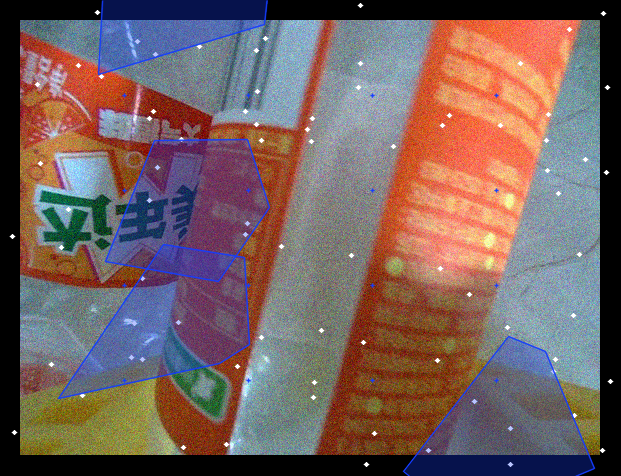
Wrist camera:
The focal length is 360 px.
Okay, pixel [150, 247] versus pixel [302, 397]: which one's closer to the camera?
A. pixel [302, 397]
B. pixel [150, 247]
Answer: A
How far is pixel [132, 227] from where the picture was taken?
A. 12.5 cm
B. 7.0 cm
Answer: B
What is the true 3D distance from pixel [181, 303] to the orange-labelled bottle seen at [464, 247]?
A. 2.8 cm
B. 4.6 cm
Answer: B
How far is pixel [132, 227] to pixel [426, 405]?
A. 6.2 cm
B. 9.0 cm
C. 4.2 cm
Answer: A
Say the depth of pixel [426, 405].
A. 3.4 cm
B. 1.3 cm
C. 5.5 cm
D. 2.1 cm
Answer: C
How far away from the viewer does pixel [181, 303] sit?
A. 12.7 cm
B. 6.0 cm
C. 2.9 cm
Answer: B
